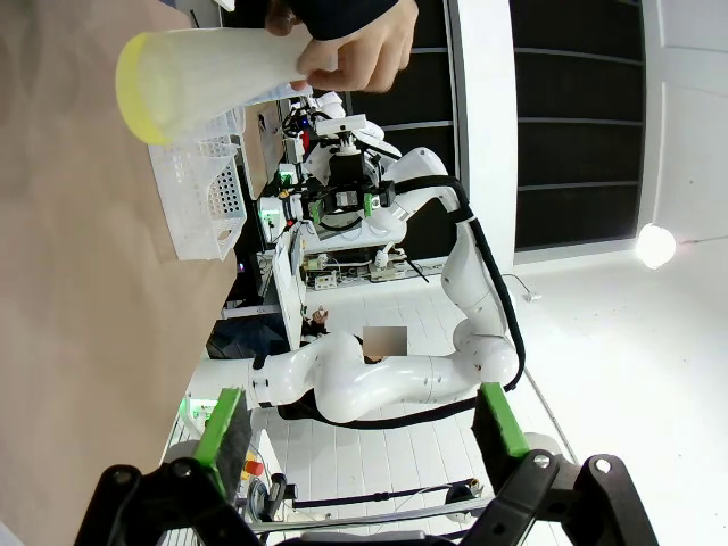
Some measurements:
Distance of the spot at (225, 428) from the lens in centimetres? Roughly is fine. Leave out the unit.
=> 11
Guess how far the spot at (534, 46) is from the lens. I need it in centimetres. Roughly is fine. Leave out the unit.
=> 349
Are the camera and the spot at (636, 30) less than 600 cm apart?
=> yes
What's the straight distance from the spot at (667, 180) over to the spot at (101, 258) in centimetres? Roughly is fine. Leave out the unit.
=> 538
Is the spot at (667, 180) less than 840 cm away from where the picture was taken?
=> yes
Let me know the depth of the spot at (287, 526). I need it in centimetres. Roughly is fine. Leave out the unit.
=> 86
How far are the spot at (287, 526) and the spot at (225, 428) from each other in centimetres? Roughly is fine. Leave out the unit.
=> 94
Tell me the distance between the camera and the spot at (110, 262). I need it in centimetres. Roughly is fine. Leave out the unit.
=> 40
